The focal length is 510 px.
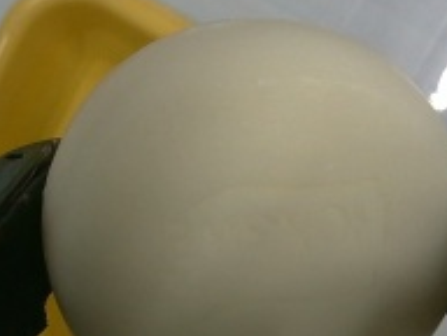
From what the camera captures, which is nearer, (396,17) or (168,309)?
(168,309)

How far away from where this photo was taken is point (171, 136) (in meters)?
0.070

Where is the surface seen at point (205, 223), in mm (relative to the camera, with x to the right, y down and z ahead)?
(-3, 8, 70)

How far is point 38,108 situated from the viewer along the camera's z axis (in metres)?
0.143

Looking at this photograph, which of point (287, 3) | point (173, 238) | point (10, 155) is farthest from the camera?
point (287, 3)

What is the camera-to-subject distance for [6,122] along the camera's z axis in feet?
0.437

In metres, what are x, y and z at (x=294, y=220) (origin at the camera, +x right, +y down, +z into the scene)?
(0.010, 0.007, 0.071)

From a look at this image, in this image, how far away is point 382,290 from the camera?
0.248 ft

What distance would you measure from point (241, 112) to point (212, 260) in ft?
0.068

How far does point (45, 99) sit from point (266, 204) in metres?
0.097

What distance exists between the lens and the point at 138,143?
2.80 inches

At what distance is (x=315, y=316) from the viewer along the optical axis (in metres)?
0.074

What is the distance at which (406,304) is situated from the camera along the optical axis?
0.078m

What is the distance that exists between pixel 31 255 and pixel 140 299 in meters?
0.020

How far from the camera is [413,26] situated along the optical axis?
0.497 ft

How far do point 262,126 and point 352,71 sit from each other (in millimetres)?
17

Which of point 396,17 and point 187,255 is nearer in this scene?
point 187,255

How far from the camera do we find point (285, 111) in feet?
0.230

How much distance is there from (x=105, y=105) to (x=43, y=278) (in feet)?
0.102

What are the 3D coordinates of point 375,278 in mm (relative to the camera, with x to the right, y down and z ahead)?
(22, 16, 75)

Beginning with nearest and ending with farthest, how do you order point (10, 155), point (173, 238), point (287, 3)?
point (173, 238) → point (10, 155) → point (287, 3)
